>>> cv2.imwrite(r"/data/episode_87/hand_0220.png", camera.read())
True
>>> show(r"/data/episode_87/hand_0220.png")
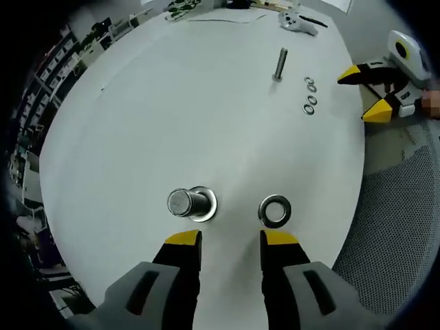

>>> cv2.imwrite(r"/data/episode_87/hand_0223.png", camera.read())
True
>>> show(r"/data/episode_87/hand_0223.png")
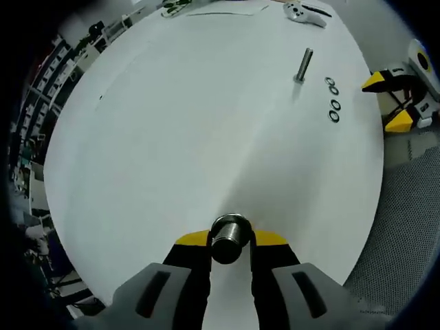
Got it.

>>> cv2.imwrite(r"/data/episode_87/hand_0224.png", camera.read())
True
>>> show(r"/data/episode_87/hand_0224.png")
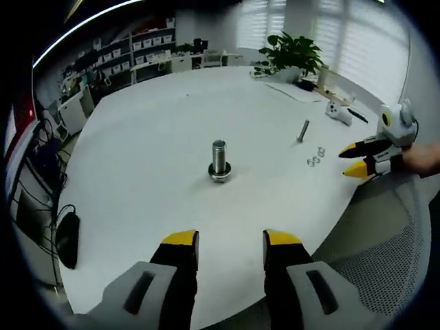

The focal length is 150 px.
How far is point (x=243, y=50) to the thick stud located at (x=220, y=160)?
402.6 cm
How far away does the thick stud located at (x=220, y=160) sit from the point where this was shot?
20.9 cm
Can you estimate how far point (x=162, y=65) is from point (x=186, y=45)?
132.5 cm
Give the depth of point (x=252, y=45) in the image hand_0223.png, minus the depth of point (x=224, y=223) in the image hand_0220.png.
5.3 cm
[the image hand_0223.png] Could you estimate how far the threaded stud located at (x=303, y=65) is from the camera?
14.0 cm
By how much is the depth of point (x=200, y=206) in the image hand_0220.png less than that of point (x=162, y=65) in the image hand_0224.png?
315.0 cm
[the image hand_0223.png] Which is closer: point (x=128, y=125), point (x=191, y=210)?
point (x=191, y=210)
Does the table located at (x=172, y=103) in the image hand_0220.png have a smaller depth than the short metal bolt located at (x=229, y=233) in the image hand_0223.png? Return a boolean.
false
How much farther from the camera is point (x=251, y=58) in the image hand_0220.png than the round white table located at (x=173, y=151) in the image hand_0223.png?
5.2 cm
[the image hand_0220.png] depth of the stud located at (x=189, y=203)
8.9 cm
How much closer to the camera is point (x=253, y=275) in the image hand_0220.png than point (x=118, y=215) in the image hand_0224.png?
5.0 cm
